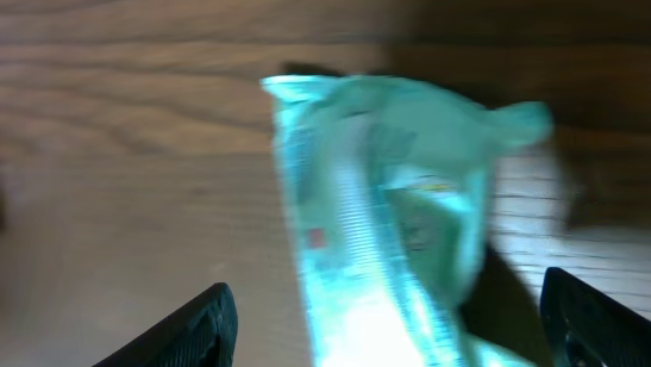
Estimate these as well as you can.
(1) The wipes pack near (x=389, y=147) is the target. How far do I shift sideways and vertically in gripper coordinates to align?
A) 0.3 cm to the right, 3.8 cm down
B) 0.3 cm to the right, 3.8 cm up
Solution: B
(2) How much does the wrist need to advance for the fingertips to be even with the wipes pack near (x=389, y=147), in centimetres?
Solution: 1.4 cm
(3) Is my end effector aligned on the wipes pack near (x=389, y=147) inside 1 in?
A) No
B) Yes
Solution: A
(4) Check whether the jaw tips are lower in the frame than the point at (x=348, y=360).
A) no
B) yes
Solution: A
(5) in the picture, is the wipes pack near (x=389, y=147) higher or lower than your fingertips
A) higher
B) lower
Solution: A
